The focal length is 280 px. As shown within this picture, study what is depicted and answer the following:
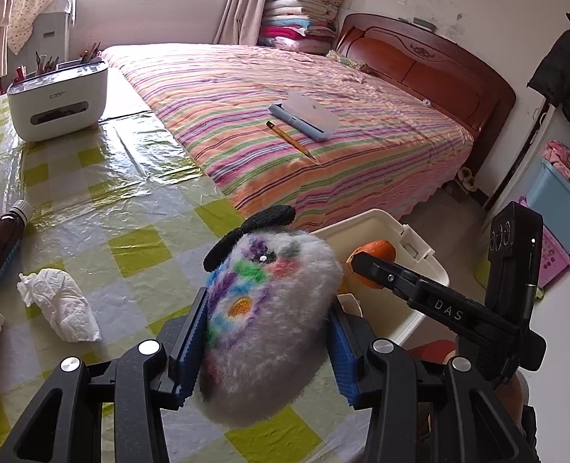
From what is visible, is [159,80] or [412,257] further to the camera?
[159,80]

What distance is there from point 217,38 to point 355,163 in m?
2.723

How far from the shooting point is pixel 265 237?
0.117 meters

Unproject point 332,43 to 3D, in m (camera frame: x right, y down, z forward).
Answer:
(0.523, -1.929, 2.330)

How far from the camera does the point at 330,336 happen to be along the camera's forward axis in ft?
0.314

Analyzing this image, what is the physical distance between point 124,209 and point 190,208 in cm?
8.5

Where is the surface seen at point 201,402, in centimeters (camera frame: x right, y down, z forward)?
(-3.1, 6.6, 8.8)

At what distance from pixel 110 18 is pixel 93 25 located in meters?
0.174

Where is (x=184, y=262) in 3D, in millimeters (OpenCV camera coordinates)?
(-103, 32, 268)

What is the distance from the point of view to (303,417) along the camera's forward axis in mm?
188

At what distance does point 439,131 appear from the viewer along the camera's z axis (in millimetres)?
1188

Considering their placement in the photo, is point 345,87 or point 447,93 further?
point 447,93

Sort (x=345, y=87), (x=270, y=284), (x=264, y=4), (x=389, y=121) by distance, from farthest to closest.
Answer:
(x=264, y=4) → (x=345, y=87) → (x=389, y=121) → (x=270, y=284)

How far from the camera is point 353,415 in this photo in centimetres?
19.6

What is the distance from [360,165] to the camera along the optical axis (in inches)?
23.47

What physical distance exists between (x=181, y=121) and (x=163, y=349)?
54.6cm

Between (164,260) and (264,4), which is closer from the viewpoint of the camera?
(164,260)

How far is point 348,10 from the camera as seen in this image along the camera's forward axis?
2.082 meters

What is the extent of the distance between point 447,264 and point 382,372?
137.5 centimetres

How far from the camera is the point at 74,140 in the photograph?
0.368 meters

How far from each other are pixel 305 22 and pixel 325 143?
2299 millimetres

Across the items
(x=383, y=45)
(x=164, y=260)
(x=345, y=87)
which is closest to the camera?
(x=164, y=260)

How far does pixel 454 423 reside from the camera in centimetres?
4.7
